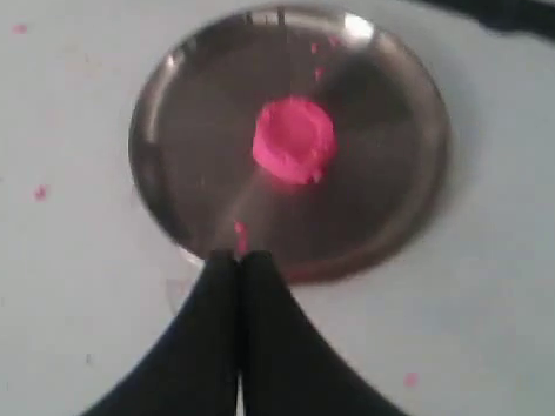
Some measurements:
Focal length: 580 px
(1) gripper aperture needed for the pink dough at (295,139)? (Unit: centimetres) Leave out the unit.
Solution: 6.7
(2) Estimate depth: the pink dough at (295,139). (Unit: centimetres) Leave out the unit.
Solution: 46.4
